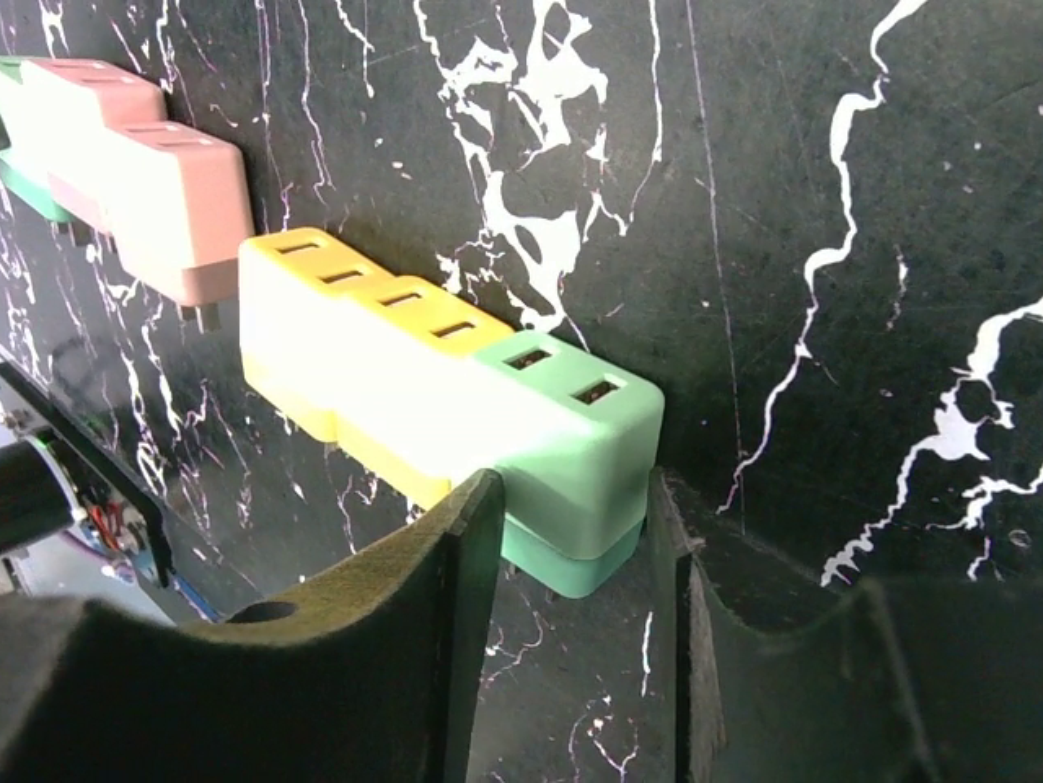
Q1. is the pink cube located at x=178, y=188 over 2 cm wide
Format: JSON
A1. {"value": true}

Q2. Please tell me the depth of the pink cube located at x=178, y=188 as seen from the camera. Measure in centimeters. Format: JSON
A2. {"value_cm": 19.4}

